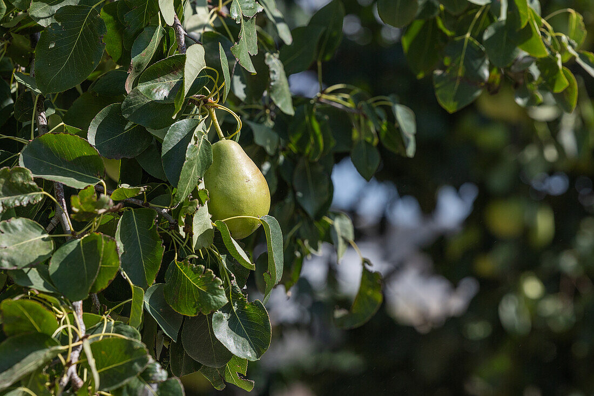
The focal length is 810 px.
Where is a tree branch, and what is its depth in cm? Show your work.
Location: (66, 229)
Opposite edges: (36, 35), (81, 386)
Size in pixels = √((81 − 36)² + (386 − 35)²) = 354 px
Physical size ≈ 30.3 cm
Depth = focal length × physical size / size in pixels = 810 × 30.3 / 354 = 69.3 cm
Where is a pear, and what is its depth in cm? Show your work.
Location: (236, 188)
Opposite edges: (224, 140), (247, 236)
Size in pixels = √((247 − 224)² + (236 − 140)²) = 99 px
Physical size ≈ 9.3 cm
Depth = focal length × physical size / size in pixels = 810 × 9.3 / 99 = 76.1 cm
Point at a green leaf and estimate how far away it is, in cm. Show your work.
Location: (272, 254)
Opposite edges: (265, 302), (272, 217)
Size in pixels = √((272 − 265)² + (302 − 217)²) = 85 px
Physical size ≈ 7.9 cm
Depth = focal length × physical size / size in pixels = 810 × 7.9 / 85 = 75.3 cm
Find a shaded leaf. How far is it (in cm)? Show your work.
Location: (69, 48)
Opposite edges: (45, 93), (95, 5)
Size in pixels = √((95 − 45)² + (93 − 5)²) = 101 px
Physical size ≈ 9.5 cm
Depth = focal length × physical size / size in pixels = 810 × 9.5 / 101 = 76.2 cm
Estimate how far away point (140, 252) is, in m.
0.69
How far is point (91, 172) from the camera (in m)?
0.69
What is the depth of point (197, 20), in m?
0.99
